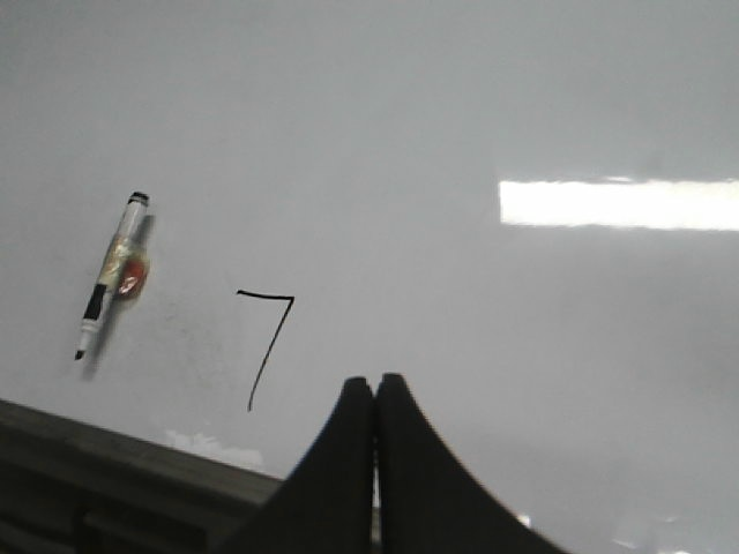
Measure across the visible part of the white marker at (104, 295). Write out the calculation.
Real size: about 13.9 cm
Edges: (79, 359), (145, 195)
Apparent size = sqrt((145 - 79)^2 + (359 - 195)^2) = 177 px
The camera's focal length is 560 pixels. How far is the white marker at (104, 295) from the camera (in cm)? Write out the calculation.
Depth = focal length * real size / apparent size = 560 * 13.9 / 177 = 44.0 cm
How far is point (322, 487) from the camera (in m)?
0.07
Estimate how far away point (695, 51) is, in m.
0.37
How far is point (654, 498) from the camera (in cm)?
29.4
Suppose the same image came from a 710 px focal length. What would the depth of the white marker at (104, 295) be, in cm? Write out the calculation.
Depth = focal length * real size / apparent size = 710 * 13.9 / 177 = 55.8 cm
